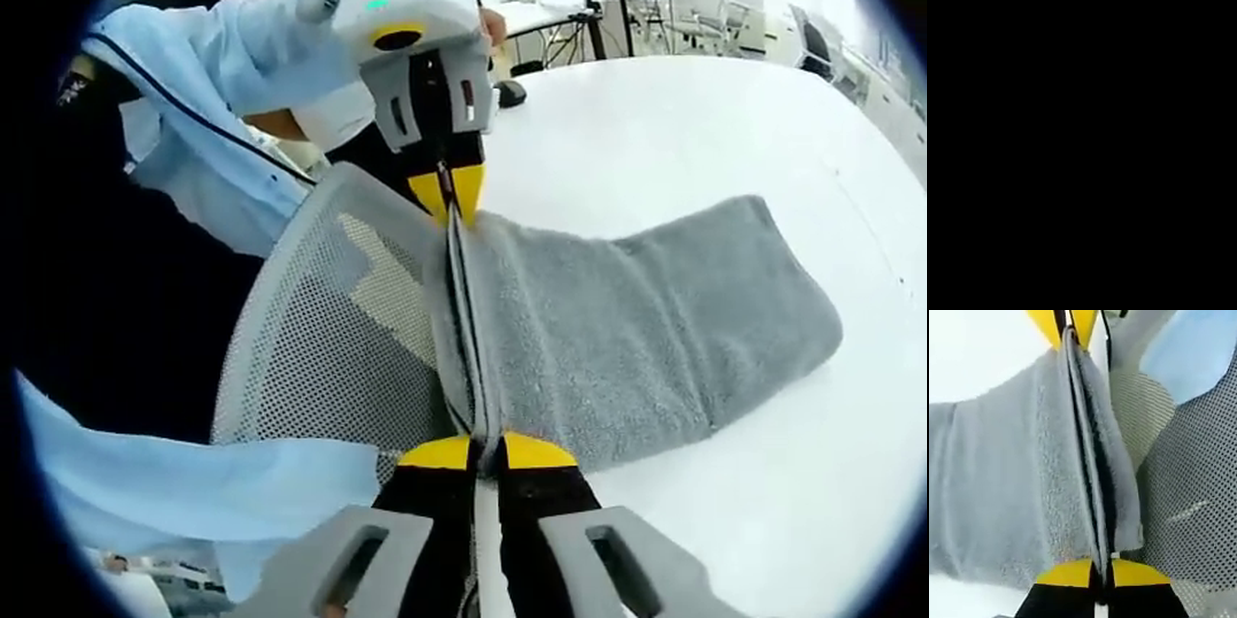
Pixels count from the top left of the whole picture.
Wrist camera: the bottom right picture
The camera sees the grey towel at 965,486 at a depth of 21 cm.
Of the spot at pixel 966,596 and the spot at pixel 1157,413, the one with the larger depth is the spot at pixel 1157,413.
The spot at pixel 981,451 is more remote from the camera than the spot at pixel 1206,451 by 3 cm.
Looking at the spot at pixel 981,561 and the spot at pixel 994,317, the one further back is the spot at pixel 994,317.
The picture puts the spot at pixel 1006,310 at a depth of 37 cm.
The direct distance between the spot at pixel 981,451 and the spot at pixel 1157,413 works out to 19 cm.
